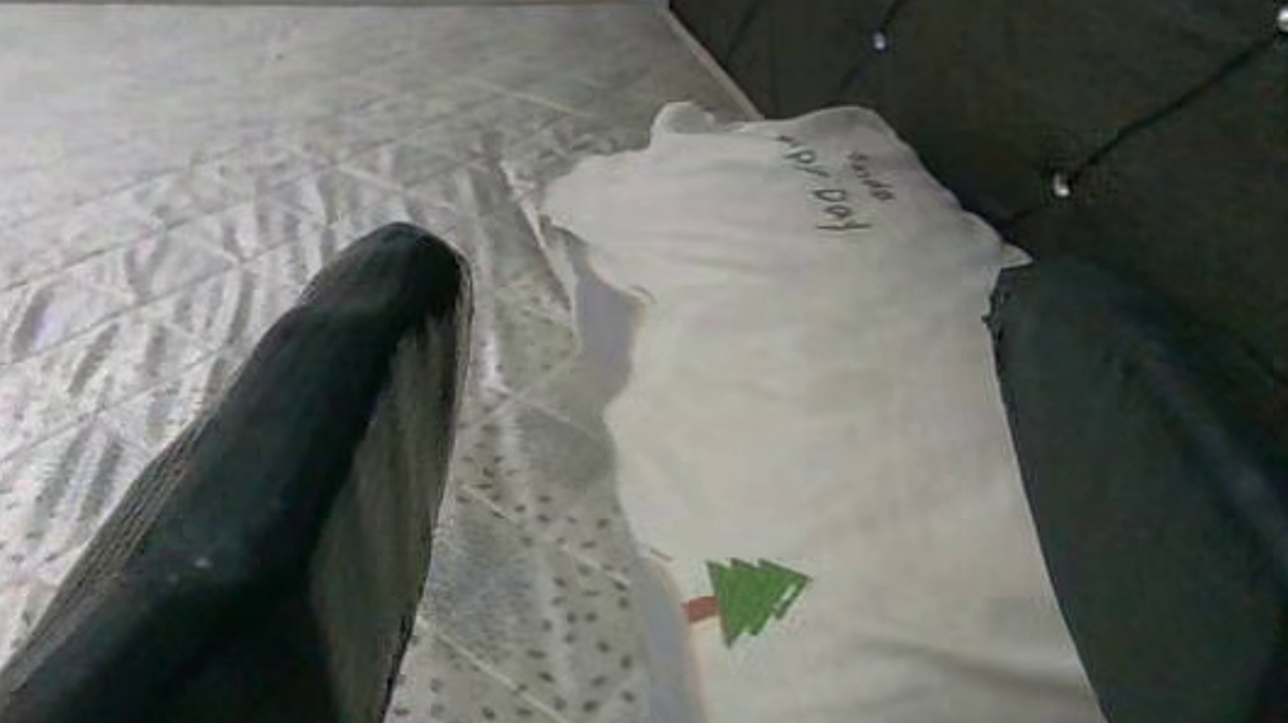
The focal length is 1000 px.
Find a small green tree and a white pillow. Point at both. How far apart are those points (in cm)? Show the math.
Small green tree: at (756, 592), depth ≈ 46.3 cm
White pillow: at (821, 488), depth ≈ 48.8 cm
Offset in the image plane ≈ 5.5 cm
Depth offset = 48.8 - 46.3 = 2.5 cm
Straight-line distance = √(offset in the image plane² + depth offset²) = √(5.5² + 2.5²) = 6.0 cm
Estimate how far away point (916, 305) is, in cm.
57.7
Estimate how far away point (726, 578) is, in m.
0.47
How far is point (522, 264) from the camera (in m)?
0.91
